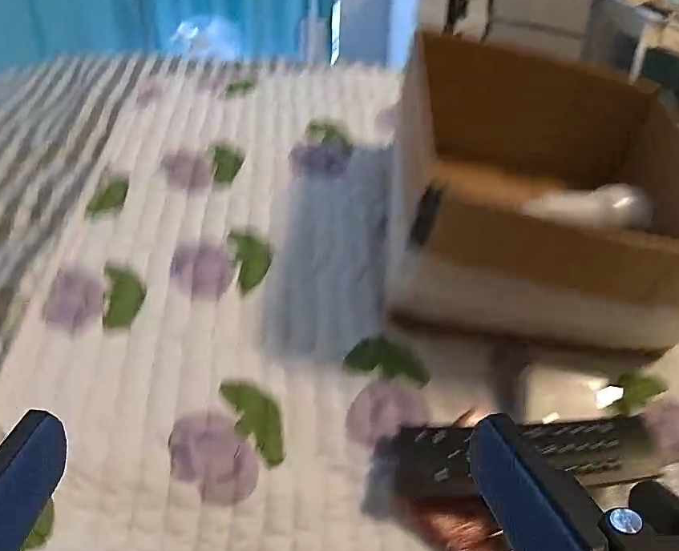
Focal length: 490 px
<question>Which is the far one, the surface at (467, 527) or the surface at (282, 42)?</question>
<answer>The surface at (282, 42) is more distant.</answer>
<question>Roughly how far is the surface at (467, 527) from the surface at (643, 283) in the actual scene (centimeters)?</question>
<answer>Just about 15.6 cm.</answer>
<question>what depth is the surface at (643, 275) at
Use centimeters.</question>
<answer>Approximately 22.5 cm.</answer>
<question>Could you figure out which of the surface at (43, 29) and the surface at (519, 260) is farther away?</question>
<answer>I'd go with the surface at (43, 29).</answer>
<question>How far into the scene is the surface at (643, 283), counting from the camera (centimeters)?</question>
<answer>That's 23.0 cm.</answer>
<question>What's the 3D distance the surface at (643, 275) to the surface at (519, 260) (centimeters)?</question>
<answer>roughly 7.5 cm</answer>
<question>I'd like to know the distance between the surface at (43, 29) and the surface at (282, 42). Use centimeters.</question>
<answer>109.1 cm or so.</answer>
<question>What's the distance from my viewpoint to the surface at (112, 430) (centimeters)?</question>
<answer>I'd estimate 19.8 cm.</answer>
